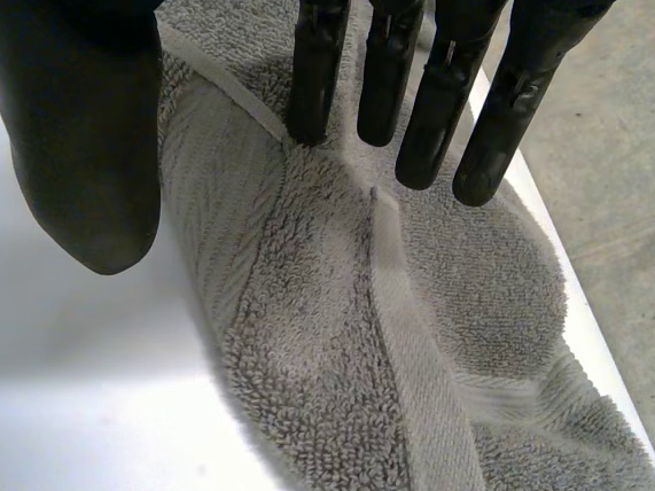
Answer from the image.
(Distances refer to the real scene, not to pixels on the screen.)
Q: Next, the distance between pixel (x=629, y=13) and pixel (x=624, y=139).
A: 20.8 centimeters
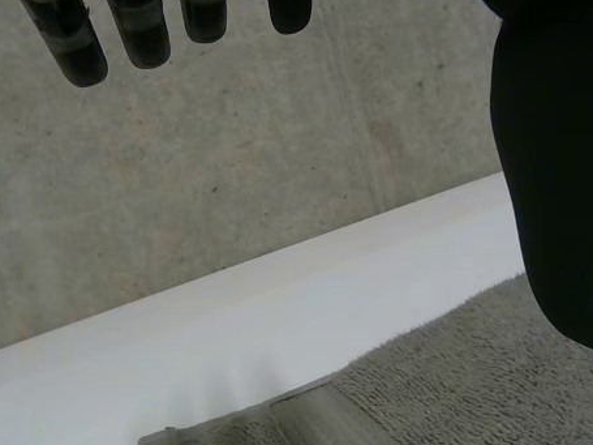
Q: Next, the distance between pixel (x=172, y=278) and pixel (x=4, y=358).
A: 20.0 centimeters
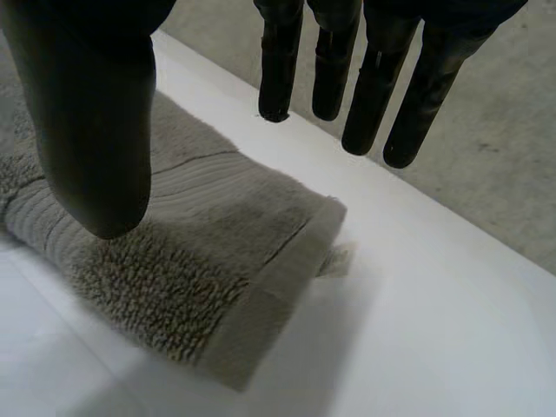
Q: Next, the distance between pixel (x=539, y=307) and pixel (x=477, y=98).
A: 29.8 centimeters
